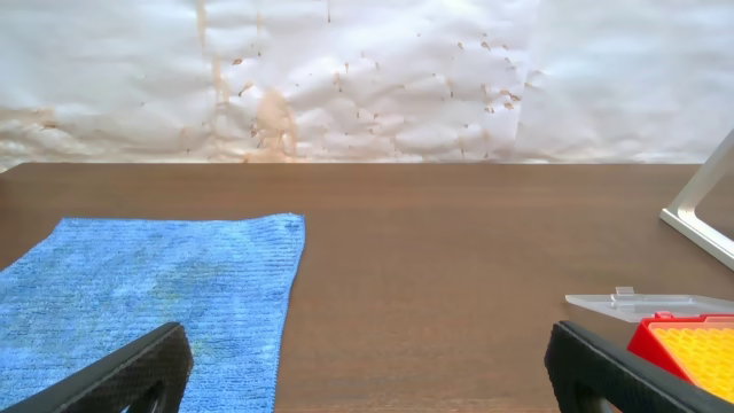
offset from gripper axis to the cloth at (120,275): Left 0.251 m, then down 0.151 m.
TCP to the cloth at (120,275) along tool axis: 0.212 m.
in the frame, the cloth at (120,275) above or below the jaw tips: Above.
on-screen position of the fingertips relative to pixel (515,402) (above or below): Above.
